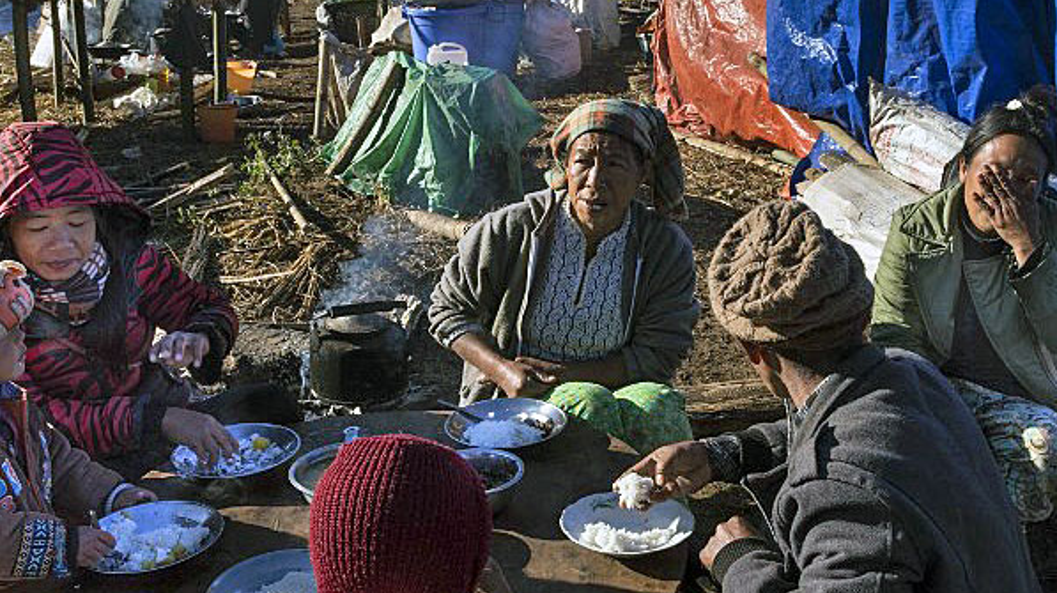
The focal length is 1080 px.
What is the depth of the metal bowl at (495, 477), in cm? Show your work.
Edge pixels: (462, 448), (500, 512)
Physical size: about 18.5 cm
Apparent size = sqrt((500 - 462)^2 + (512 - 448)^2) = 74 px
Distance = focal length * physical size / apparent size = 1080 * 18.5 / 74 = 270.0 cm
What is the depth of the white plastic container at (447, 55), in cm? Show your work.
Edge pixels: (426, 54), (469, 56)
Physical size: about 39.5 cm
Apparent size = sqrt((469 - 426)^2 + (56 - 54)^2) = 43 px
Distance = focal length * physical size / apparent size = 1080 * 39.5 / 43 = 992.1 cm
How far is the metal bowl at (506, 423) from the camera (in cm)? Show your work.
Edge pixels: (444, 423), (567, 423)
Physical size: about 35.5 cm
Apparent size = 567 - 444 = 123 px
Distance = focal length * physical size / apparent size = 1080 * 35.5 / 123 = 311.7 cm
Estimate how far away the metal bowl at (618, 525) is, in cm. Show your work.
Edge pixels: (559, 517), (693, 534)
Physical size: about 32.4 cm
Apparent size = sqrt((693 - 559)^2 + (534 - 517)^2) = 135 px
Distance = focal length * physical size / apparent size = 1080 * 32.4 / 135 = 259.2 cm
